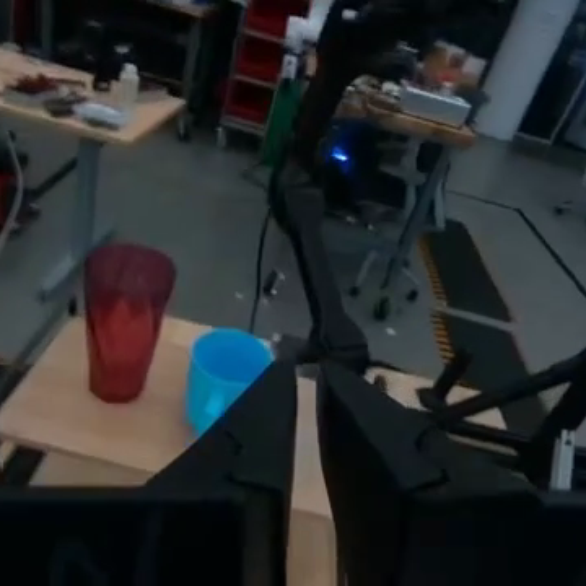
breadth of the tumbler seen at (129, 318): 2.9 in.
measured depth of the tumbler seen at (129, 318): 20.3 in.
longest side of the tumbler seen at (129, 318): 6.8 in.
